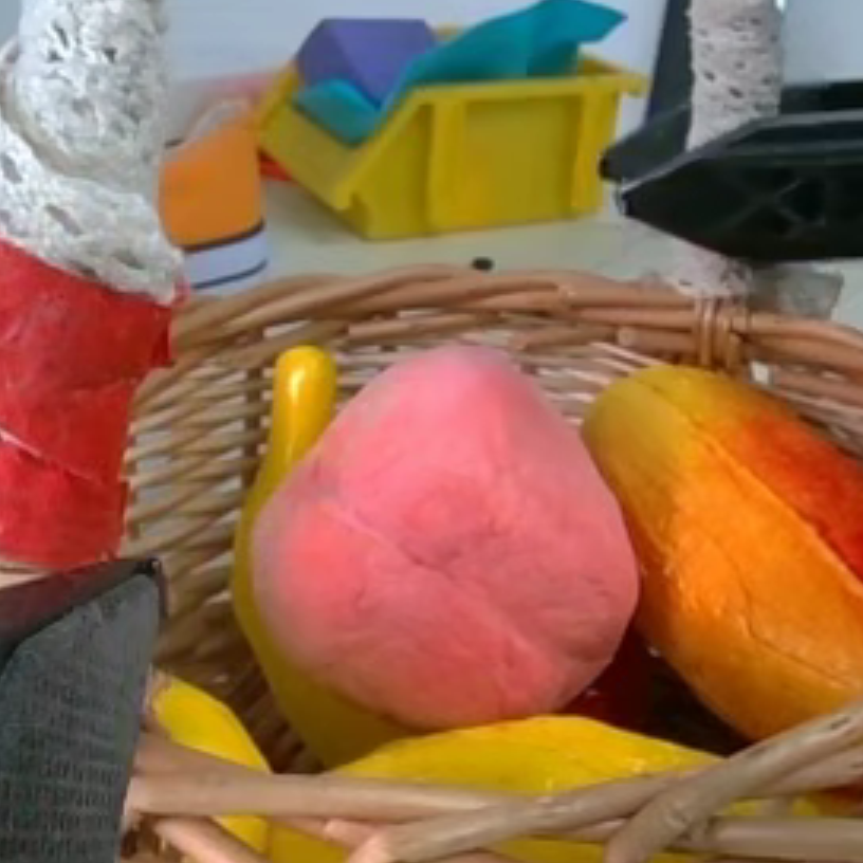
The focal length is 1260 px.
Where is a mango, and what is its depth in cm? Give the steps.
Pixel: (797, 591)
Edge pixels: (644, 636), (851, 458)
Size in the image = sqrt((851 - 644)^2 + (636 - 458)^2) = 273 px
Real size: about 5.0 cm
Distance from the camera = focal length * real size / size in the image = 1260 * 5.0 / 273 = 23.1 cm
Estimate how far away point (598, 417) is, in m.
0.256
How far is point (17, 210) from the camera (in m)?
0.115
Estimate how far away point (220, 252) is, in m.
0.540
